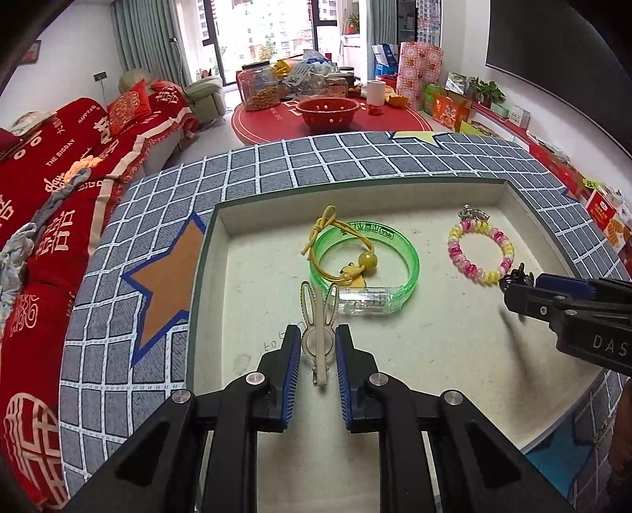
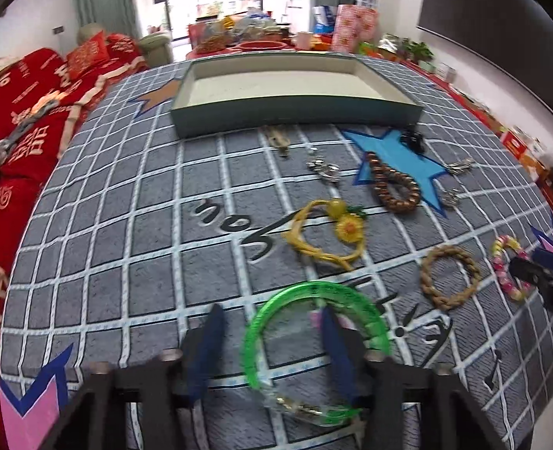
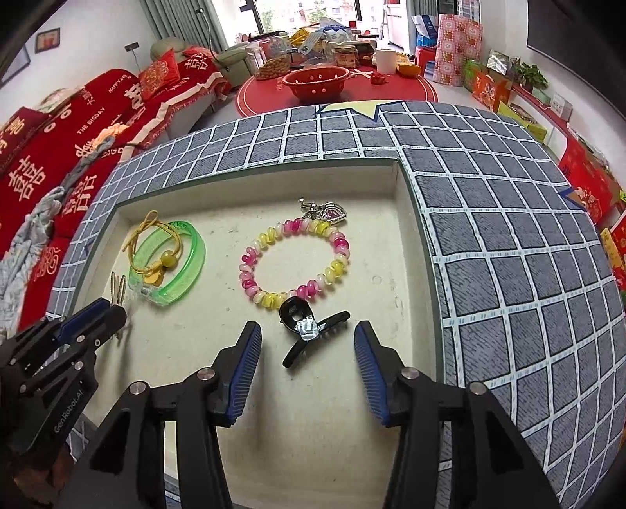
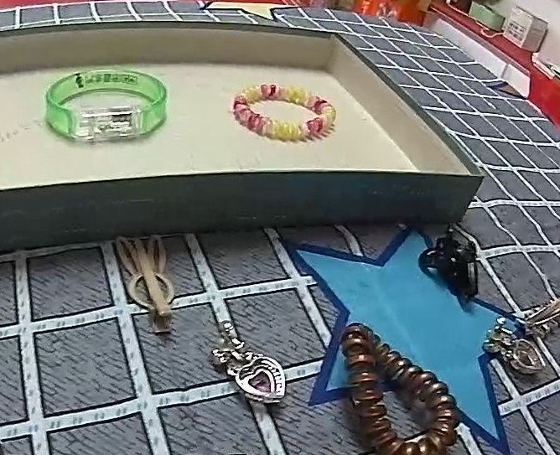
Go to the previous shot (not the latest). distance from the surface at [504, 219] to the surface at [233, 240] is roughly 221 millimeters
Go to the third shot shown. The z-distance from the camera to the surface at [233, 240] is 176 millimeters.
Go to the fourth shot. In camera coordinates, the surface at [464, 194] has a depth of 283 millimeters.
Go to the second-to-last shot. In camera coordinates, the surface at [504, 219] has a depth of 146 millimeters.
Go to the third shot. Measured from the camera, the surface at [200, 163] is 254 millimeters away.
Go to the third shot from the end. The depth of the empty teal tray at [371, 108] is 227 millimeters.
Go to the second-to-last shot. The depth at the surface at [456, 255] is 141 millimeters.
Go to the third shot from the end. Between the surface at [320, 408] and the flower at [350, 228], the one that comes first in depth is the surface at [320, 408].
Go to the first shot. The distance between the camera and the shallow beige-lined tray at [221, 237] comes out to 182 millimeters.
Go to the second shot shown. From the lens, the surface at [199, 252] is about 144 millimeters away.
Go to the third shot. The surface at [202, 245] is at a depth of 174 millimeters.
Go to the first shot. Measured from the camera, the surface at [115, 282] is 183 millimeters away.
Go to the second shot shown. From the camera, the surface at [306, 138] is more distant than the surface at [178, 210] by 55 millimeters.
